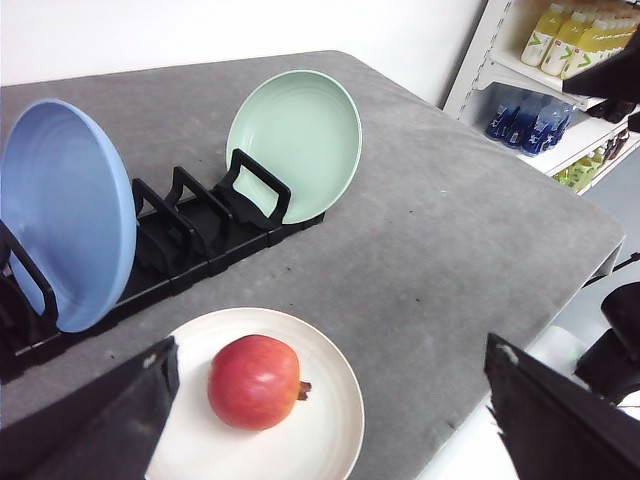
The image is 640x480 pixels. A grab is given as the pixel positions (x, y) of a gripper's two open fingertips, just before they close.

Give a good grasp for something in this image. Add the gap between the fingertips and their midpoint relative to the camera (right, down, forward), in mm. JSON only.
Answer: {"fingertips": [[202, 372], [303, 393]], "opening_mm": 90, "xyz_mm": [-69, 127, 400]}

